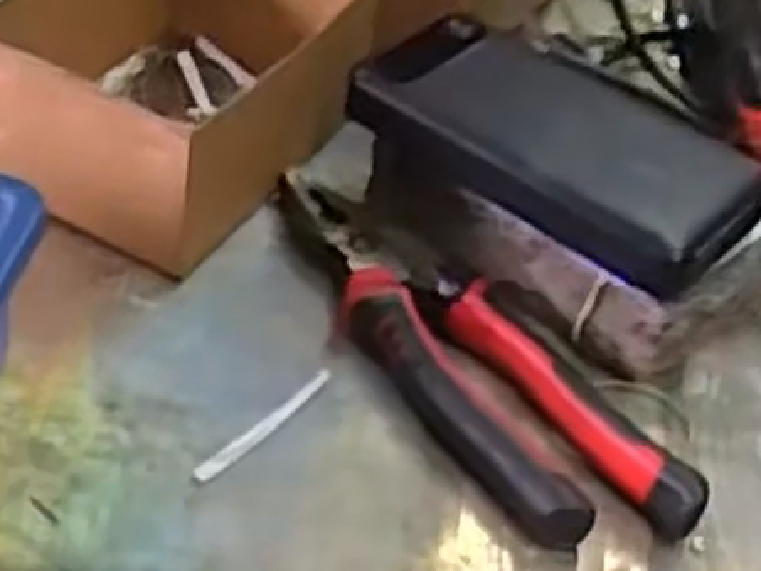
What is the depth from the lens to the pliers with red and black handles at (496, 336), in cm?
50.4
